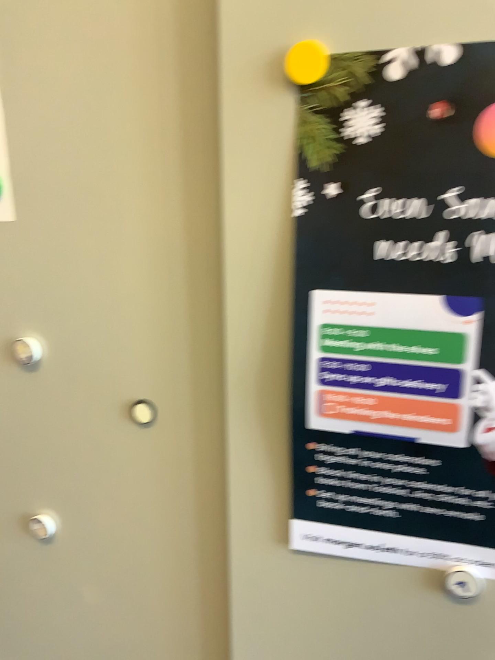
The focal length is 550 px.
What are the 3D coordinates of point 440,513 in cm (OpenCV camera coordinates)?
(16, 16, 47)

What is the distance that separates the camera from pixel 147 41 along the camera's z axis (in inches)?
18.4

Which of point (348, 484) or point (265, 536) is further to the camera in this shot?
point (265, 536)

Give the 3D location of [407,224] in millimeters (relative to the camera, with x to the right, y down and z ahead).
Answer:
(121, -74, 414)

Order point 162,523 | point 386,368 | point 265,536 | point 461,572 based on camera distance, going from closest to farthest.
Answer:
point 386,368 < point 461,572 < point 265,536 < point 162,523

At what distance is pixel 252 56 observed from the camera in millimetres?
432

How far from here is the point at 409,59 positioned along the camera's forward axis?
39 centimetres

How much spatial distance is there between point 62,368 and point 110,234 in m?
0.16

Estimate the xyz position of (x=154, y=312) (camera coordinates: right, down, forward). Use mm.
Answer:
(-88, -10, 530)

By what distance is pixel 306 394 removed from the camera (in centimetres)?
47

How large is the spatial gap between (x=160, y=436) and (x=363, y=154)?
1.11 ft

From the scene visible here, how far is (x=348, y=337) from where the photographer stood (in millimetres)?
449

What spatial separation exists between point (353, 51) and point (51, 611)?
0.70 meters

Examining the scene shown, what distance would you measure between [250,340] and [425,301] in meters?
0.16

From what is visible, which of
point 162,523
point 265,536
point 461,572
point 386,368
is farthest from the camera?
point 162,523

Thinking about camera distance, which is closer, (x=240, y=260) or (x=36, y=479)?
(x=240, y=260)

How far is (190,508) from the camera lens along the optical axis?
1.86 ft

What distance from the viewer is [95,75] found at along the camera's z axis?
0.49 metres

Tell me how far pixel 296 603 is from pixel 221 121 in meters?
0.45

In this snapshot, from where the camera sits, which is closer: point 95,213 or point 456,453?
point 456,453

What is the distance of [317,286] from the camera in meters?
0.45

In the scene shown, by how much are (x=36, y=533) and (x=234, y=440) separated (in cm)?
32

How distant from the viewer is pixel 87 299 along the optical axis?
1.81 feet
